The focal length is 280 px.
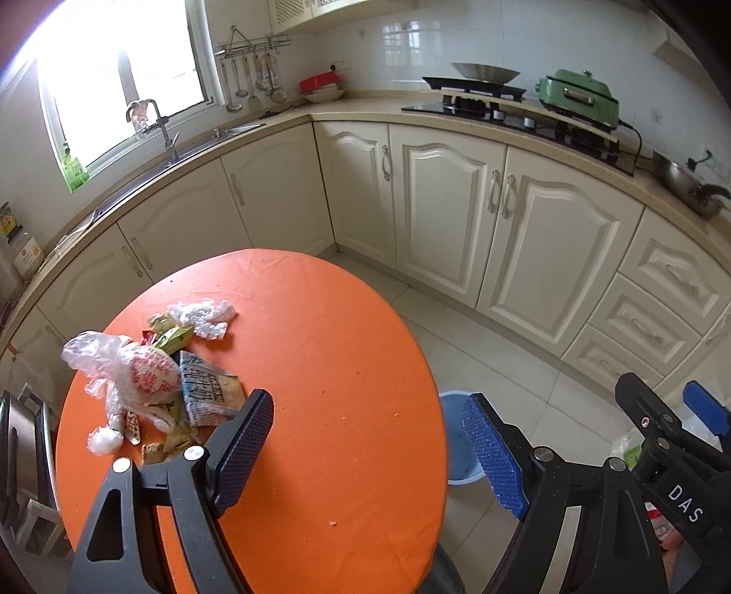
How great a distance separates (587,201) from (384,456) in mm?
765

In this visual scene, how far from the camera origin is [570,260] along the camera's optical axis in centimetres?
67.3

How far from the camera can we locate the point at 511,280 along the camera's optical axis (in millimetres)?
886

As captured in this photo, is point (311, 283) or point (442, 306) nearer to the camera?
point (311, 283)

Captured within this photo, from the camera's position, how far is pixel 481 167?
69.0 centimetres

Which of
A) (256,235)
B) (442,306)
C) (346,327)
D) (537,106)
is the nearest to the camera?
(346,327)

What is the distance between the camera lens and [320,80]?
1143mm

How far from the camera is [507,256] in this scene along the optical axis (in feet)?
2.74

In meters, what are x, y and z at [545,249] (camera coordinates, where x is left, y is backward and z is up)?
(-0.536, -0.716, 0.214)

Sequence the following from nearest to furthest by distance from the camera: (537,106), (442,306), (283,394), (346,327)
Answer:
(283,394) < (346,327) < (537,106) < (442,306)

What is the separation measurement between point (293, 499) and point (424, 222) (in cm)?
98.3

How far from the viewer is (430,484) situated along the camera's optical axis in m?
0.19

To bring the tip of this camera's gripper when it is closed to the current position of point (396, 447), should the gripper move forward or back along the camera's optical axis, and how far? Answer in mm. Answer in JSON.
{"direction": "forward", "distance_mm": 80}

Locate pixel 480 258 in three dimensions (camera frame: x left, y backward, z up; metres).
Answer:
(-0.397, -0.923, 0.214)

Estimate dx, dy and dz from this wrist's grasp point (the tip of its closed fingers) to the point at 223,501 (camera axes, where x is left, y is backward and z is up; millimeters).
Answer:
(41, 68, -18)

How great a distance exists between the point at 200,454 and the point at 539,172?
0.84 meters

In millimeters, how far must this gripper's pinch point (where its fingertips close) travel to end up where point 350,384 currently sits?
125

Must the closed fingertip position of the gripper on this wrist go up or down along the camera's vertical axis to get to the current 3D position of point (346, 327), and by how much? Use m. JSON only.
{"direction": "up", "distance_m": 0.027}

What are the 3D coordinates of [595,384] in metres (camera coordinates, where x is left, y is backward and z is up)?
(-0.935, -0.864, -0.262)

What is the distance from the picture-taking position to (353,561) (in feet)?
0.50

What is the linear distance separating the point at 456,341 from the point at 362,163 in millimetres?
785

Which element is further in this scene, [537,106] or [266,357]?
[537,106]

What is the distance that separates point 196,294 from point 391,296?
3.195ft

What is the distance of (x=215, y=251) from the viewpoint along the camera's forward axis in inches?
37.36

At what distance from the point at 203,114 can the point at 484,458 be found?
5.347 feet

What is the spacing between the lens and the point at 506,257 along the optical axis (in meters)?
0.84

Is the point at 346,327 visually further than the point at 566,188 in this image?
No
